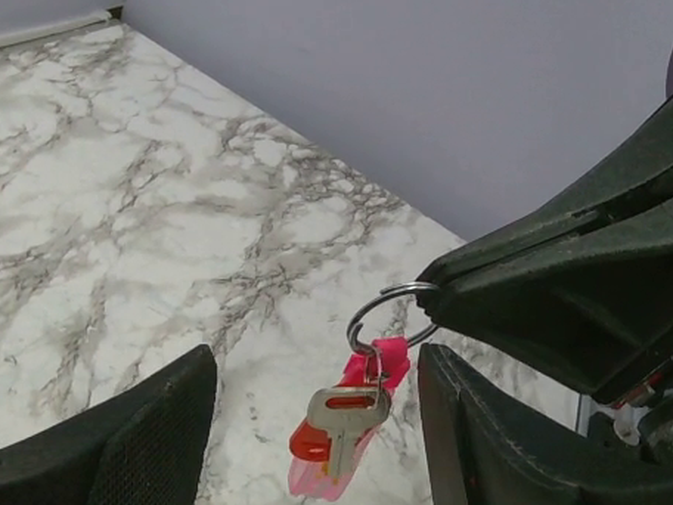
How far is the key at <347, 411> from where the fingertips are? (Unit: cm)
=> The gap is 3.2 cm.
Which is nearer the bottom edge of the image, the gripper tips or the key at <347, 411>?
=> The key at <347, 411> is closer to the bottom edge than the gripper tips.
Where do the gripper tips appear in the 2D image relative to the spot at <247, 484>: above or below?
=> In the 2D image, the gripper tips are above the spot at <247, 484>.
